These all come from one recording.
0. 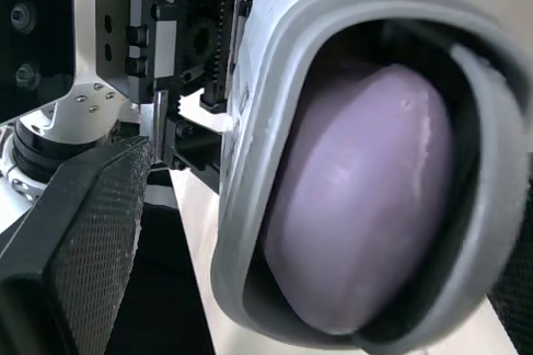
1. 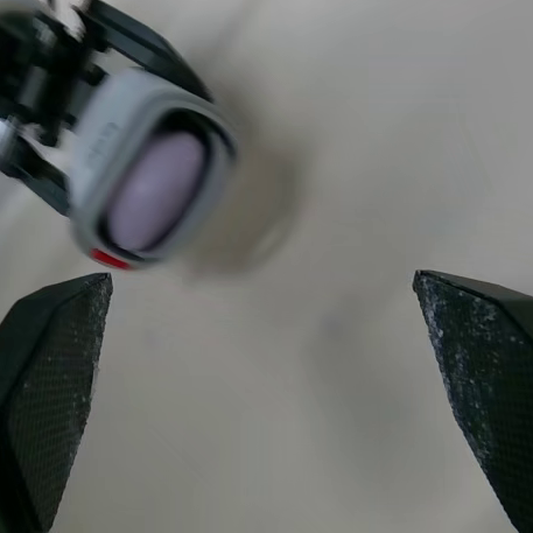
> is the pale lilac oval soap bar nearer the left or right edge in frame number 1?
Left
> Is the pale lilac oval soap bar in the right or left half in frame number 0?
Right
